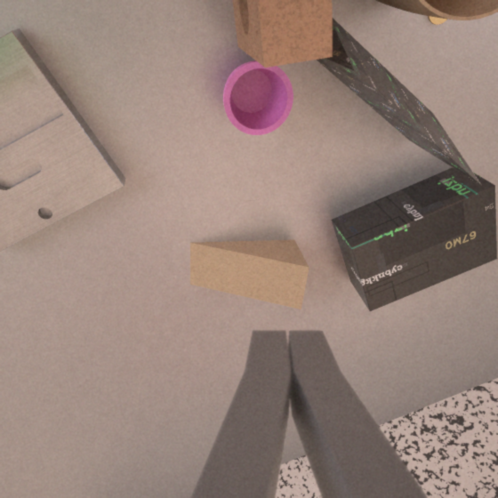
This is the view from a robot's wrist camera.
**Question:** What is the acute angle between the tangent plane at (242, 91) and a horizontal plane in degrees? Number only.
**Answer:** 0

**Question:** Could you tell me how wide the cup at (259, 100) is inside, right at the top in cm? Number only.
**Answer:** 4.3

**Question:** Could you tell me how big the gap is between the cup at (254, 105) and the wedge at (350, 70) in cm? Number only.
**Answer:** 2.6

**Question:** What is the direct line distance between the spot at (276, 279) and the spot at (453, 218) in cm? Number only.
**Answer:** 17.2

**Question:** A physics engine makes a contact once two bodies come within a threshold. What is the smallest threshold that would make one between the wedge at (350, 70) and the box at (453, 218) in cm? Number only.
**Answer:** 4.6

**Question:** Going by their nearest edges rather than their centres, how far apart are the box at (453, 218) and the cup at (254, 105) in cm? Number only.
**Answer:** 12.7

